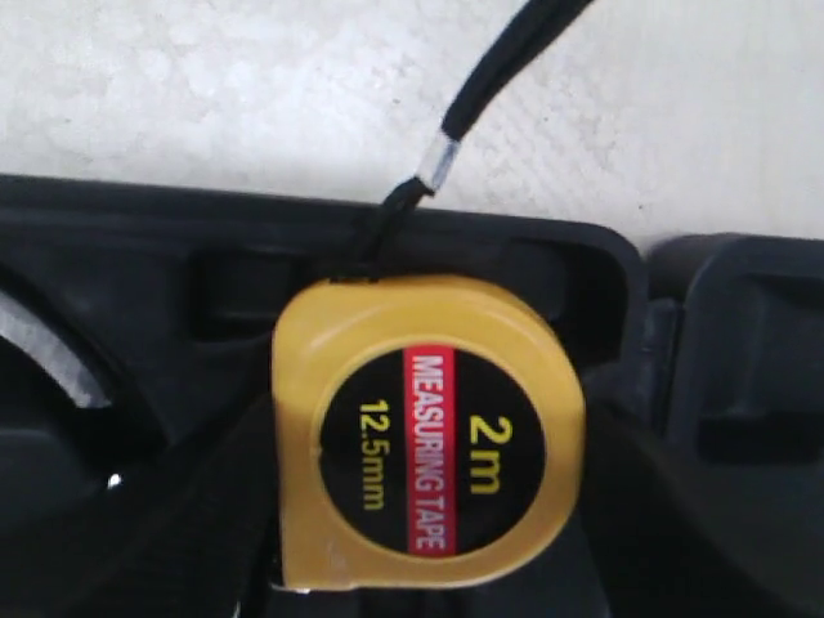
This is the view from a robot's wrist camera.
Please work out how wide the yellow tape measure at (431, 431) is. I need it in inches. Just about 2.2in.
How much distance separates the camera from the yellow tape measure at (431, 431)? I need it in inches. It's 4.5in away.
